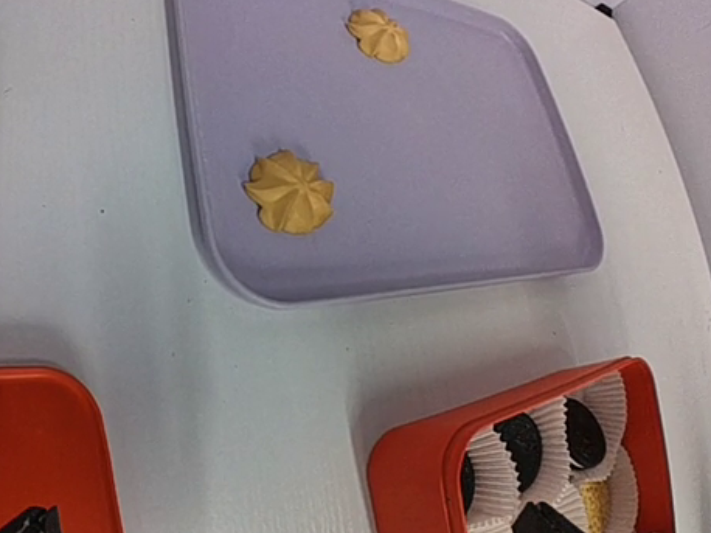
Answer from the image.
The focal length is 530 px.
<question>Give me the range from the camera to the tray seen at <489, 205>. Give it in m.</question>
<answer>Approximately 0.331 m</answer>
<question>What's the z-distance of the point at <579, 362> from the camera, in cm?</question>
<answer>Approximately 34.4 cm</answer>
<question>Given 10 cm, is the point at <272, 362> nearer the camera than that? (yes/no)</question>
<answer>No</answer>
